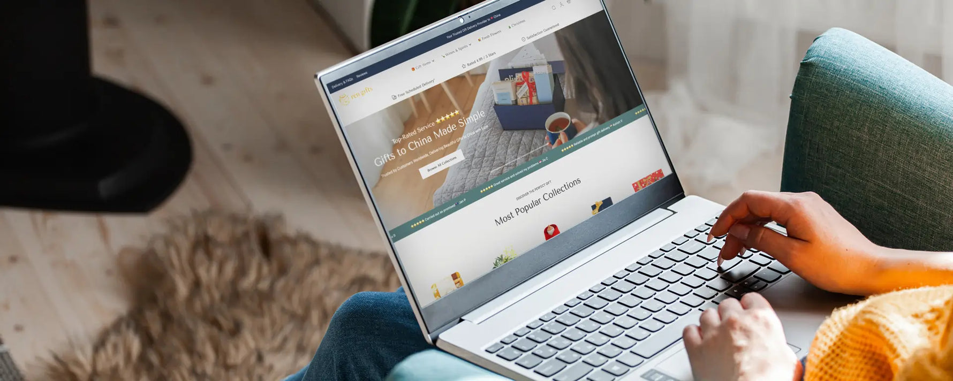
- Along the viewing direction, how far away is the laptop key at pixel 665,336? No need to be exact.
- Close to 1.44 m.
